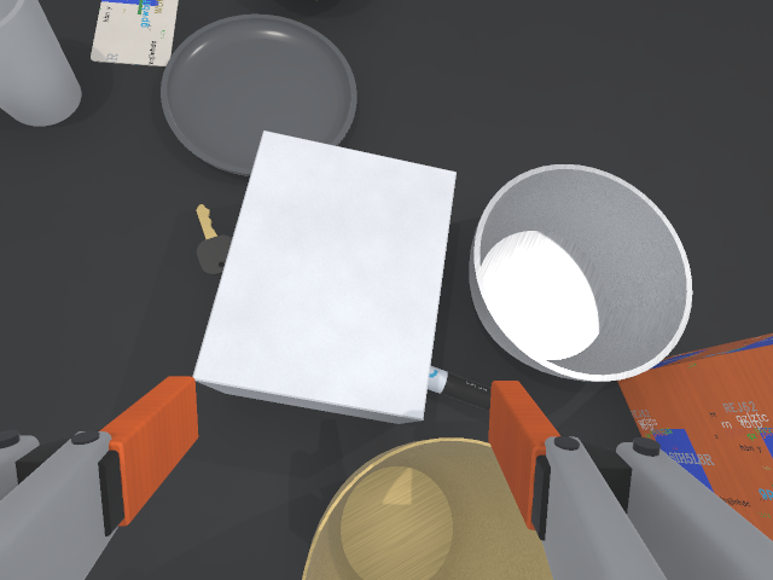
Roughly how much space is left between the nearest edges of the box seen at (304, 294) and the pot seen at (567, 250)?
2 cm
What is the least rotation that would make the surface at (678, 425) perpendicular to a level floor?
0°
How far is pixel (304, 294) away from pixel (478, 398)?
13 cm
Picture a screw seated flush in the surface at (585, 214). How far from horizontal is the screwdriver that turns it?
19°
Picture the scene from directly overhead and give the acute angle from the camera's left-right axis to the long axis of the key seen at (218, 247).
67°
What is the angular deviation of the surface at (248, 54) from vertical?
90°
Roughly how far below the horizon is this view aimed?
72°
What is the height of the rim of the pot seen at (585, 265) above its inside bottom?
6 cm
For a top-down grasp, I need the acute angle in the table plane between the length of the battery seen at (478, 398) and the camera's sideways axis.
19°
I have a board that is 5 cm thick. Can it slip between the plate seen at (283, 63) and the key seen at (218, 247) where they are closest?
no
